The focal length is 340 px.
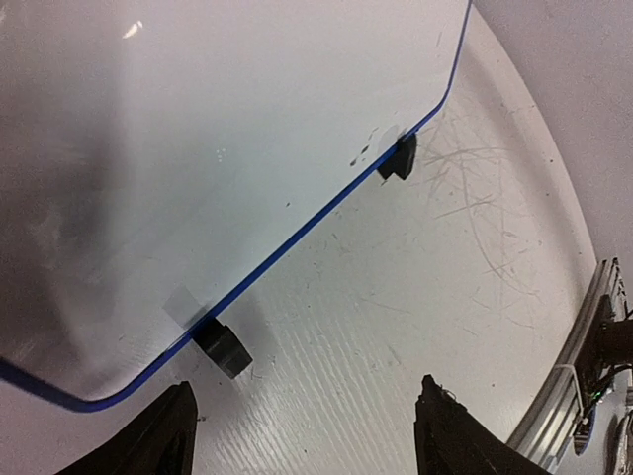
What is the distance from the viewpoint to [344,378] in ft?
0.572

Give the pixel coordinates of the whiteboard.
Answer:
[198,148]

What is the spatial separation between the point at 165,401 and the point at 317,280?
0.377 ft

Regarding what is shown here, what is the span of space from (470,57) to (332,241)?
1.128 ft

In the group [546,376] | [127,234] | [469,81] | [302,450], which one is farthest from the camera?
[469,81]

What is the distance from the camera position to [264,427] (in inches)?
5.82

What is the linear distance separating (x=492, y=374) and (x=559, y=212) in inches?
10.87

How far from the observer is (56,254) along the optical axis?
0.189 feet

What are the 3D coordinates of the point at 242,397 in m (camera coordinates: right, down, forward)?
(-0.032, 0.080, 0.148)

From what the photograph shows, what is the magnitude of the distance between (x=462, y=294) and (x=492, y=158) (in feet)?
0.526

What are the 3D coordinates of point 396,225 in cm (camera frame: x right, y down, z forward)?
(5.8, -0.4, 21.9)

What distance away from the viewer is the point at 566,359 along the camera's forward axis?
0.294 metres

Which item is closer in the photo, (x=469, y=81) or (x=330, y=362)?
(x=330, y=362)

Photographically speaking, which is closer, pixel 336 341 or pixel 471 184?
pixel 336 341

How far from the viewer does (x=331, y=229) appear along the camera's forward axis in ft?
0.640

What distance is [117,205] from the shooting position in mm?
66

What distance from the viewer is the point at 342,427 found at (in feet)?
0.543

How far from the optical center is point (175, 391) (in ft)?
0.278
